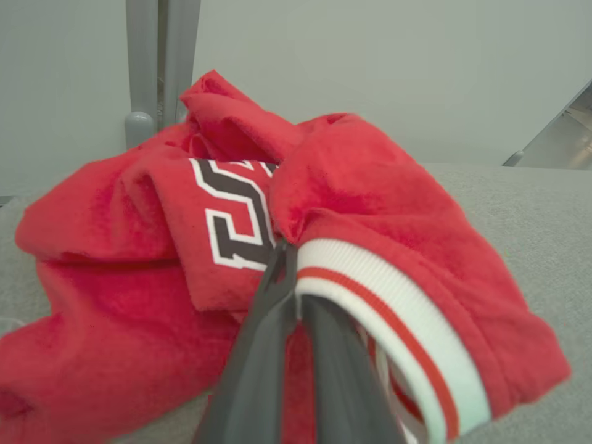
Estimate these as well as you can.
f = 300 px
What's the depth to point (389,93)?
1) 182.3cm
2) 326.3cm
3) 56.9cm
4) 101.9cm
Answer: 3
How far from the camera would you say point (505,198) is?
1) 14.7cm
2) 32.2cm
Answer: 2
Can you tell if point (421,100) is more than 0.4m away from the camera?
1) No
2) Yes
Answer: 2
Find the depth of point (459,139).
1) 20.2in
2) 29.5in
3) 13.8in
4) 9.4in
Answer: 2
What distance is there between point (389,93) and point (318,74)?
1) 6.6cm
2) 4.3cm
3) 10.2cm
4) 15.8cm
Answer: 4
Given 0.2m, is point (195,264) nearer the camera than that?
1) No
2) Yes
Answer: 2
